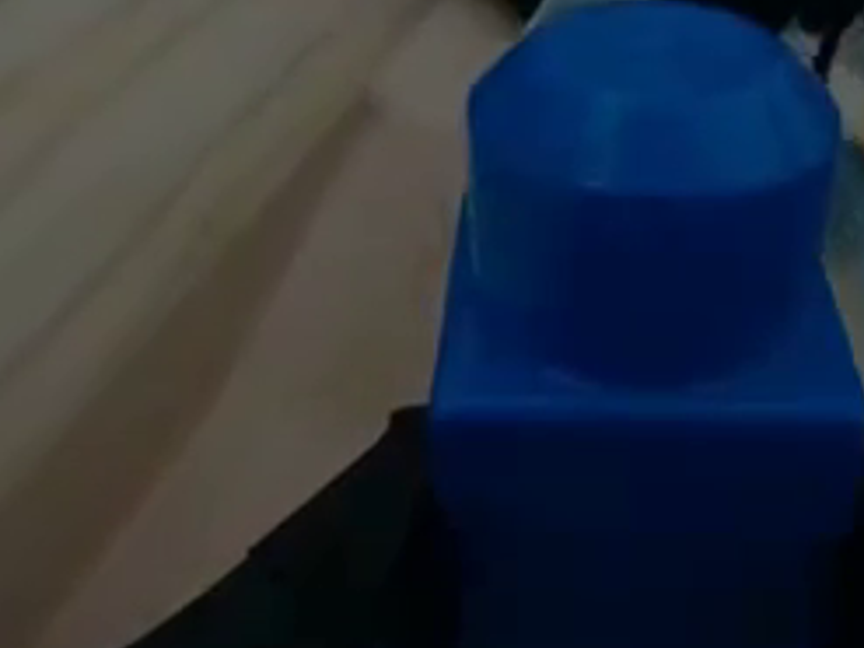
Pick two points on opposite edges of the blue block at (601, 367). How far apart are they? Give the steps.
True size ≈ 3.1 cm
Opposite edges: (440, 359), (863, 382)
Size in the image = sqrt((863 - 440)^2 + (382 - 359)^2) = 424 px
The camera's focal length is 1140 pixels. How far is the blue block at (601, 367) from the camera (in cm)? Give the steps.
Depth = focal length * true size / size in the image = 1140 * 3.1 / 424 = 8.3 cm
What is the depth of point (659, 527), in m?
0.09
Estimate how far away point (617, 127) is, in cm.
7.5
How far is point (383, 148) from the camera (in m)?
0.45
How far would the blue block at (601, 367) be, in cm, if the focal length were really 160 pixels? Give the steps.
Depth = focal length * true size / size in the image = 160 * 3.1 / 424 = 1.2 cm
